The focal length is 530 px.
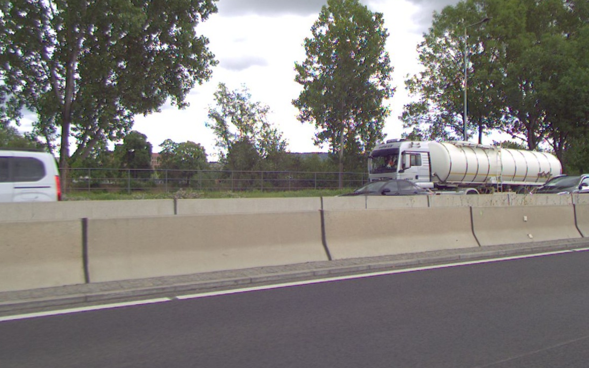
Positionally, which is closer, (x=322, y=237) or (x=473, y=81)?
(x=322, y=237)

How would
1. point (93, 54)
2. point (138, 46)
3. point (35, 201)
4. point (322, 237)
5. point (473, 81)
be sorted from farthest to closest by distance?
point (473, 81)
point (138, 46)
point (93, 54)
point (35, 201)
point (322, 237)

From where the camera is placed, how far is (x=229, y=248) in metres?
7.37

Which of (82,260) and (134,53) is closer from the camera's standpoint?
(82,260)

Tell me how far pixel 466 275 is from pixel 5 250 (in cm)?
586

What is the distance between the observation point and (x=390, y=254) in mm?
8655

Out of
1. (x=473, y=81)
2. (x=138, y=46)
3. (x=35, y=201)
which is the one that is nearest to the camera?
(x=35, y=201)

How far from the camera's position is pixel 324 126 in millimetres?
40623

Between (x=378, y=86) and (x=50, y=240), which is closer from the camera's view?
(x=50, y=240)

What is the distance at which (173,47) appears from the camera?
29.4 metres

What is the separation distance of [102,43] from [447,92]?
27491mm

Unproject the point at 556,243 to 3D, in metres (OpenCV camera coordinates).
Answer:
(5.23, 1.14, 10.57)

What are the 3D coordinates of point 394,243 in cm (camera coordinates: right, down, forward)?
(168, 97, 894)

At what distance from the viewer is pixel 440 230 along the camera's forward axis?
9712 millimetres

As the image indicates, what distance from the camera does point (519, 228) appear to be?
430 inches

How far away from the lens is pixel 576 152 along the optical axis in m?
57.2

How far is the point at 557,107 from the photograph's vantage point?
38143mm

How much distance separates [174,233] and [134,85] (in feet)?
78.7

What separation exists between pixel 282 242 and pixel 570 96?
34.4m

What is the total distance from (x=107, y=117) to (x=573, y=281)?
25.8m

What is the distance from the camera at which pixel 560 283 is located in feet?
22.9

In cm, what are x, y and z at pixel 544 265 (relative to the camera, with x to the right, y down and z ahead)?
(392, 123, 828)

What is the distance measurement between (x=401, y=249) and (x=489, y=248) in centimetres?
176
